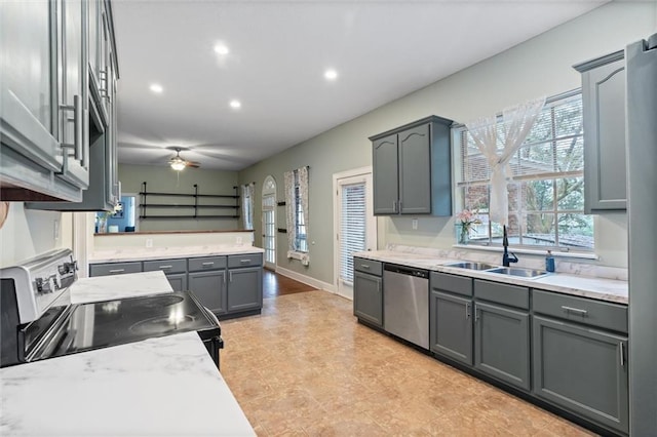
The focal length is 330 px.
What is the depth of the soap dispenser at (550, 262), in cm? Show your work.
Edge pixels: (549, 250), (550, 272)
True size ≈ 18.6 cm
Size in the image = sqrt((550 - 549)^2 + (272 - 250)^2) = 22 px
Depth = focal length * true size / size in the image = 330 * 18.6 / 22 = 279.0 cm
